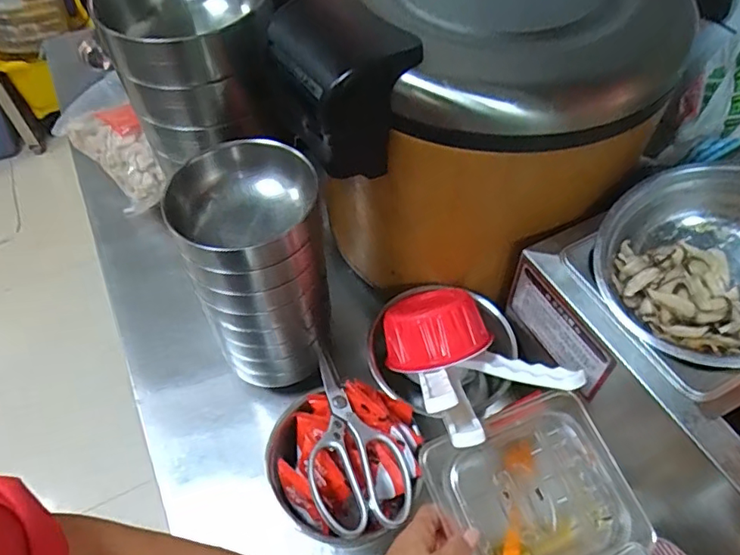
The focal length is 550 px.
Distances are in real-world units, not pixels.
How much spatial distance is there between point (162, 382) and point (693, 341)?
590 millimetres

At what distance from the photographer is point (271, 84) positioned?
0.53 meters

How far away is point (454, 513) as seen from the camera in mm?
493

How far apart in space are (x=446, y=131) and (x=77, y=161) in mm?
721

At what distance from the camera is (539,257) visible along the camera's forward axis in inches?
20.12

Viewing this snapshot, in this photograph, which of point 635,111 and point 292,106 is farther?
point 292,106

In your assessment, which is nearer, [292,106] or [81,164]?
[292,106]

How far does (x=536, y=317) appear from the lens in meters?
0.55

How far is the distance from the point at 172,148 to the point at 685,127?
588 millimetres

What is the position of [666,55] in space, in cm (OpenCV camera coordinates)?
(25.6, -19.1, 47.1)

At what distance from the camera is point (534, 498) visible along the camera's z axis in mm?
508

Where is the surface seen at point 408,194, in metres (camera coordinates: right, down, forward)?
(0.038, -0.081, 0.536)

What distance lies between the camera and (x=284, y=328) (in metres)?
0.56

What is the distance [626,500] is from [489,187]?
31.2 cm

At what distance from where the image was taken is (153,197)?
2.703 feet

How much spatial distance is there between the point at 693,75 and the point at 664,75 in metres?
0.27

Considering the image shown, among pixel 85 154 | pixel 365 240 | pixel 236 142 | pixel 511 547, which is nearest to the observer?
pixel 511 547

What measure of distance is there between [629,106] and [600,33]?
7.7 cm

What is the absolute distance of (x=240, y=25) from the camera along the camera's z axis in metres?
0.52

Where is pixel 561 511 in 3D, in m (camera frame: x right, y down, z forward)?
(0.177, 0.217, 0.507)

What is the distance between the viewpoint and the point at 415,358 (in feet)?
1.80

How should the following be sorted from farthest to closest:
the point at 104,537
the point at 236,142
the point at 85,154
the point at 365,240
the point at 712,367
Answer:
the point at 85,154 > the point at 365,240 > the point at 236,142 > the point at 712,367 > the point at 104,537

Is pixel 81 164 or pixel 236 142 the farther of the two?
pixel 81 164
